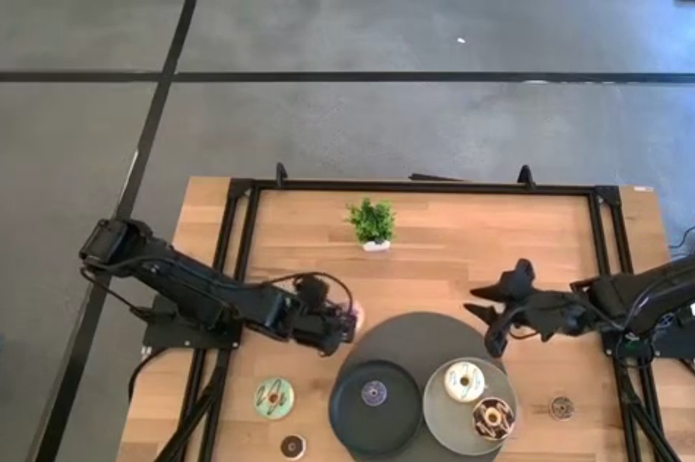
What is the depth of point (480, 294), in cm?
86.2
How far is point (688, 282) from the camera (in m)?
0.680
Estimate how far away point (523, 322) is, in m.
0.779
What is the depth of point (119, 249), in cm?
70.0
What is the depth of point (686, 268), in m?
0.686
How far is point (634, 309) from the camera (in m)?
0.691
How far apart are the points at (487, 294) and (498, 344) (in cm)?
12.5
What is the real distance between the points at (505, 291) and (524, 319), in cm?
7.1
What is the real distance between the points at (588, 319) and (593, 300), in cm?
3.9
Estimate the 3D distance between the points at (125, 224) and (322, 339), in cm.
35.4
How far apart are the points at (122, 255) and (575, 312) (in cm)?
68.8
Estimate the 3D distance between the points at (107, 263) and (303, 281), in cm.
32.7
